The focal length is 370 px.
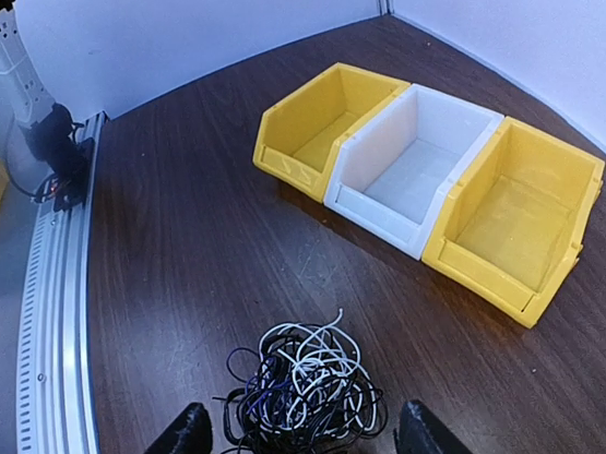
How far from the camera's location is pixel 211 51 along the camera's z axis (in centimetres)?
74.3

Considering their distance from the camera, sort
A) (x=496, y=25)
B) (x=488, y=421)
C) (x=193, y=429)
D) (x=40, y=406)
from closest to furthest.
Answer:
1. (x=193, y=429)
2. (x=488, y=421)
3. (x=40, y=406)
4. (x=496, y=25)

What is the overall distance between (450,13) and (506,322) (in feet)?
1.99

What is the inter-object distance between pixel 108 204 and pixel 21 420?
1.110 ft

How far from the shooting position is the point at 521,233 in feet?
1.12

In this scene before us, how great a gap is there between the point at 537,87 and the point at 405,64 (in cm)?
23.4

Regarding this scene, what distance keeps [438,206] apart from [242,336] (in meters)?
0.22

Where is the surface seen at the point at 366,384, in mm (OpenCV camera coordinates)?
(47, 118, 258)

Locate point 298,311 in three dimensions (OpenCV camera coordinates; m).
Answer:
(-0.004, 0.081, 0.348)

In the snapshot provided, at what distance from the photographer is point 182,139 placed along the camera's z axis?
579 mm

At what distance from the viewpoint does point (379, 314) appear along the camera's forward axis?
32.9cm

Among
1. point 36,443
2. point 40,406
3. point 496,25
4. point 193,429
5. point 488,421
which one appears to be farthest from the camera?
point 496,25

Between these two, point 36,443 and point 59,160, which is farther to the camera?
point 59,160

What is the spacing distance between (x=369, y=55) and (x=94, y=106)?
60.3cm

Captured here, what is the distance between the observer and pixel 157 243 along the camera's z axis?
443 mm

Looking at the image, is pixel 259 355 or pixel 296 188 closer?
pixel 259 355

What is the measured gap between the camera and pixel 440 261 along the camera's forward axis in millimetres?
309

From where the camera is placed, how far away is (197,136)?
572mm

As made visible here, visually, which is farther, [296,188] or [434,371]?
[296,188]

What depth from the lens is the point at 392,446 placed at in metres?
0.25

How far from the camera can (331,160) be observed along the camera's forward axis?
1.234 ft

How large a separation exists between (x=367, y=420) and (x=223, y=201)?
312 millimetres

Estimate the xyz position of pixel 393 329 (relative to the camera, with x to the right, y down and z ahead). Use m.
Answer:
(0.081, 0.091, 0.317)
